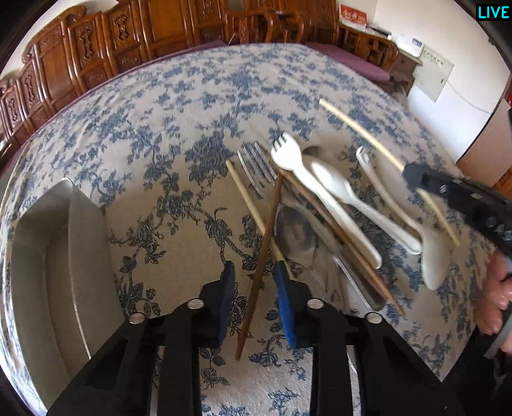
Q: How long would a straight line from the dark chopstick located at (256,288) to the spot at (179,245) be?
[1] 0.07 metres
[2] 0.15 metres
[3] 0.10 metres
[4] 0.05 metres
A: 1
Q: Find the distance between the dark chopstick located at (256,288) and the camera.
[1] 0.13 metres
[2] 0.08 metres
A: 1
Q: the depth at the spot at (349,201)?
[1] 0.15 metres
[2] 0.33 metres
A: 1
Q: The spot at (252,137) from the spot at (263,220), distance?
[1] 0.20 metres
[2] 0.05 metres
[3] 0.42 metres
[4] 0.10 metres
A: 4
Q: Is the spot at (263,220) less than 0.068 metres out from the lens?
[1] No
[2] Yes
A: 1
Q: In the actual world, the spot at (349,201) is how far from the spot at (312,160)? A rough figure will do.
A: 0.05 metres.
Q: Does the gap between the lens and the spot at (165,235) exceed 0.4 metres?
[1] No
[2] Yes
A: 1
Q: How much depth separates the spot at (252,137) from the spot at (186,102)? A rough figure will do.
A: 0.04 metres.
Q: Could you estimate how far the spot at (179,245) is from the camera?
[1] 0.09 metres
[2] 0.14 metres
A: 2
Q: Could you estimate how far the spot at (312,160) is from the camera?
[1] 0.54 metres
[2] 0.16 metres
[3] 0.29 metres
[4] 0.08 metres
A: 2
